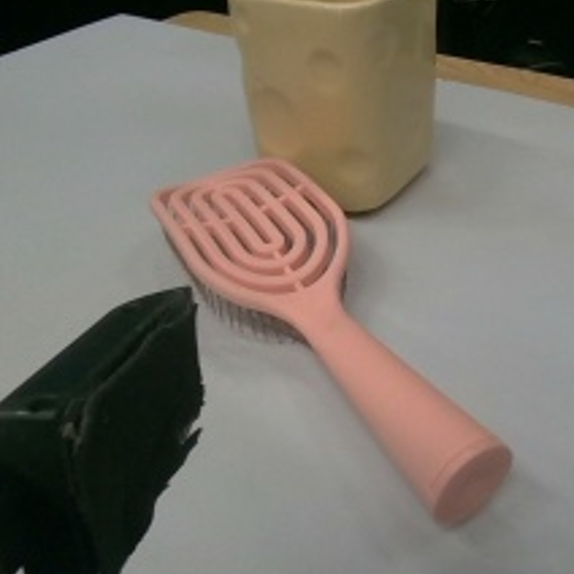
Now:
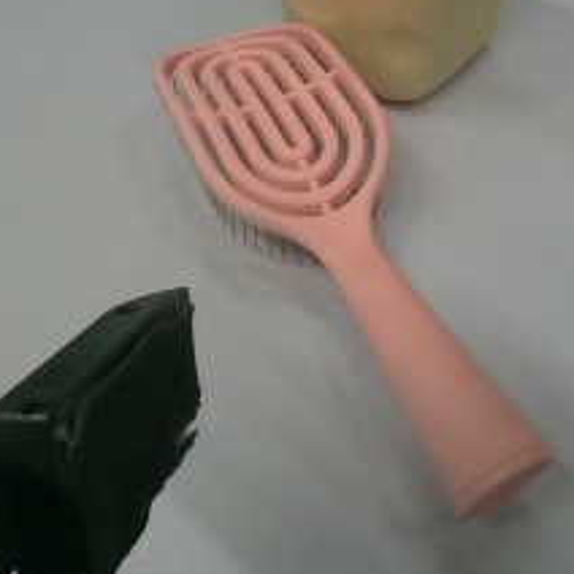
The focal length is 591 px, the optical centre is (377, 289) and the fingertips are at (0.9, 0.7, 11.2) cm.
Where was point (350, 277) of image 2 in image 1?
[322, 335]
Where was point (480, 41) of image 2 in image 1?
[422, 162]
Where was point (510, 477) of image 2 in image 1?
[469, 462]
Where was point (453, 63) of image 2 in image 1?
[400, 178]
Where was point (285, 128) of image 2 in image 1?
[261, 230]
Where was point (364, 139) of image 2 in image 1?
[327, 232]
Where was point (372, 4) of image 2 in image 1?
[326, 132]
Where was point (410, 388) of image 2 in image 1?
[377, 411]
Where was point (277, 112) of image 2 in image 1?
[253, 219]
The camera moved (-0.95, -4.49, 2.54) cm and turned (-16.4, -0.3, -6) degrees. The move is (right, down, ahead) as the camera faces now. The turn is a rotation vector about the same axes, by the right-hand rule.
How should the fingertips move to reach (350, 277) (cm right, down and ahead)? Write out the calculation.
In image 1: (322, 335)
Lens distortion: small
Corrected for the turn = (322, 335) rotated by (16.4, 0.3, 6) degrees = (328, 158)
Shift in y = 158 - 277 = -119 px
Pixels from centre = 158 - 289 = -131 px
Depth = (focal length * move down - pixels from centre * move ahead) / shift = (591 * (-4.49) - (-131) * 2.54) / (-119) = (-2653.59 - (-332.74)) / (-119) = -2320.85 / (-119) = 19.5 cm
Right of the camera = (x - centre x) * depth / focal length = (350 - 377) * 19.5 / 591 = -0.9 cm
Down from the camera = (y - centre y) * depth / focal length = (277 - 289) * 19.5 / 591 = -0.4 cm
From the fingertips = (right, down, depth) - fingertips = (-0.9, -0.4, 19.5) - (0.9, 0.7, 11.2) = (-1.8, -1.1, 8.3) cm
Between the fingers? no
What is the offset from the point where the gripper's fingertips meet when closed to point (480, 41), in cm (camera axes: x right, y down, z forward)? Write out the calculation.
In image 1: (422, 162)
Lens distortion: small
Corrected for the turn = (422, 162) rotated by (16.4, 0.3, 6) degrees = (454, -25)
Shift in y = -25 - 41 = -66 px
Pixels from centre = -25 - 289 = -314 px
Depth = (focal length * move down - pixels from centre * move ahead) / shift = (591 * (-4.49) - (-314) * 2.54) / (-66) = (-2653.59 - (-797.56)) / (-66) = -1856.03 / (-66) = 28.1 cm
Right of the camera = (x - centre x) * depth / focal length = (480 - 377) * 28.1 / 591 = 4.9 cm
Down from the camera = (y - centre y) * depth / focal length = (41 - 289) * 28.1 / 591 = -11.8 cm
From the fingertips = (right, down, depth) - fingertips = (4.9, -11.8, 28.1) - (0.9, 0.7, 11.2) = (4.0, -12.5, 16.9) cm
Between the fingers? no
